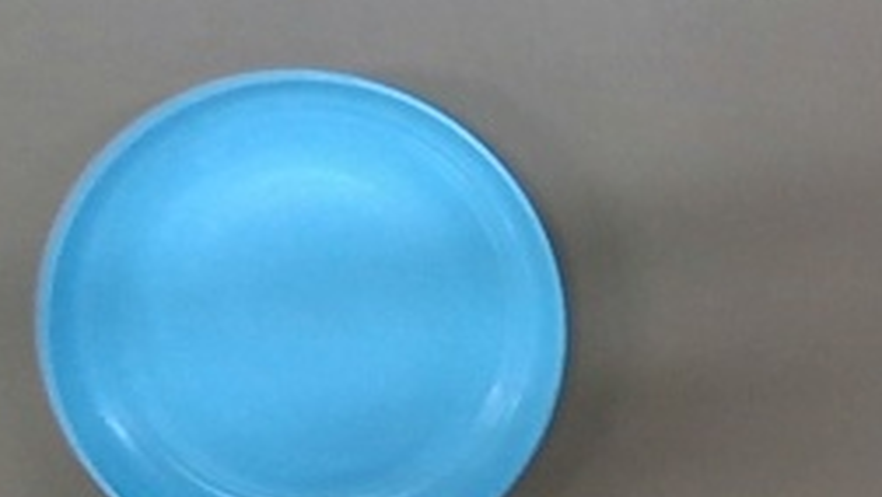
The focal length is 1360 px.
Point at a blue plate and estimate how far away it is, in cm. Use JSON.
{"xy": [299, 288], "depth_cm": 53.0}
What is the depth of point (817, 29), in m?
0.522
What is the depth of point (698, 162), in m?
0.529
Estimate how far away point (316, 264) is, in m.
0.529
